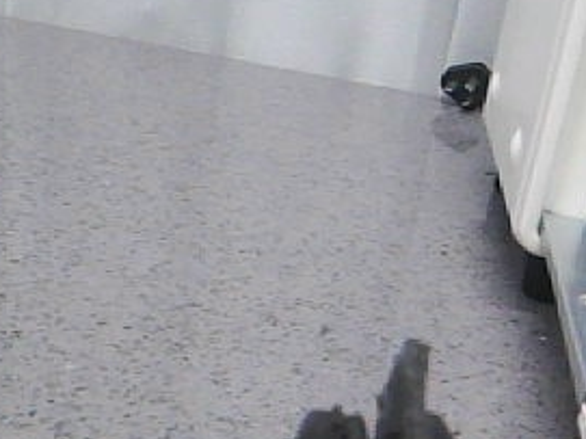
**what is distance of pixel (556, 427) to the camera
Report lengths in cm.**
Its depth is about 33.6 centimeters.

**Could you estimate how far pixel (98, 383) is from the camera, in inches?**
Looks like 12.7 inches.

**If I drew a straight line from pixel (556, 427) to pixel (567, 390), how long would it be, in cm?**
2.9 centimeters

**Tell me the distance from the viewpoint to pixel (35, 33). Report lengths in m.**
I'd estimate 0.760 meters.

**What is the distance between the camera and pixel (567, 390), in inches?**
Depth: 14.2 inches.

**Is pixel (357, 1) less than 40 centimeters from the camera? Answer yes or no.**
no

